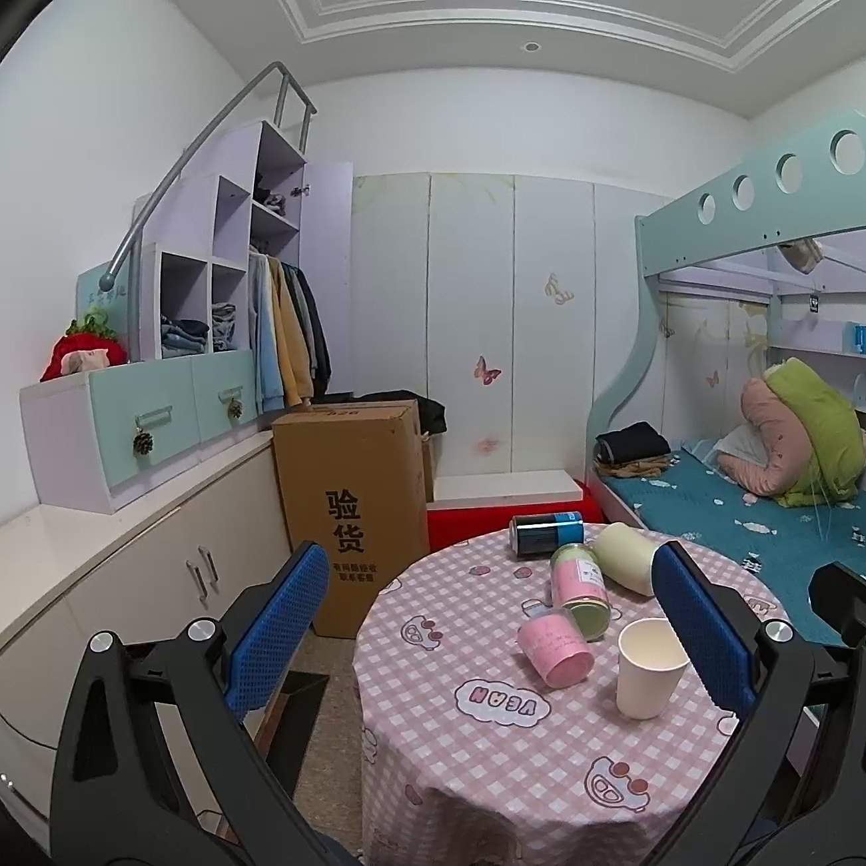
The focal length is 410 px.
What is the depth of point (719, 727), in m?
0.263
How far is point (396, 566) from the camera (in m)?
1.253
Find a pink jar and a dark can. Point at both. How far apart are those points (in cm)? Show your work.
Pink jar: at (550, 639), depth ≈ 36.5 cm
Dark can: at (531, 533), depth ≈ 60.5 cm
Offset in the image plane ≈ 5.0 cm
Depth offset = 60.5 - 36.5 = 24.0 cm
Distance = √(offset in the image plane² + depth offset²) = √(5.0² + 24.0²) = 24.5 cm
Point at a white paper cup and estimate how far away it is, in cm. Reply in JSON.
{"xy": [639, 683], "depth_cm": 28.5}
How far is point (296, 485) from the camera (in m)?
1.162
